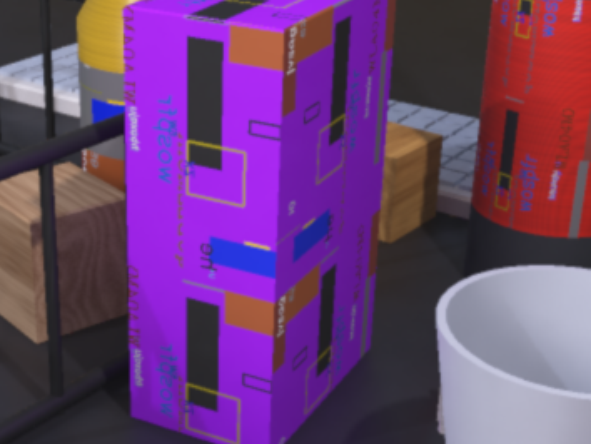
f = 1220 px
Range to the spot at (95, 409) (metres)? roughly 0.493 metres
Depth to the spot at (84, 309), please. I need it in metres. roughly 0.550 metres
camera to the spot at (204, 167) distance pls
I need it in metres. roughly 0.430 metres
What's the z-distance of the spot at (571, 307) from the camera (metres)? roughly 0.434 metres
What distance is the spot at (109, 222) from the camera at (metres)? roughly 0.543 metres
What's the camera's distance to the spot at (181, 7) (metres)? roughly 0.421 metres
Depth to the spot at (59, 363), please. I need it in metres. roughly 0.478 metres
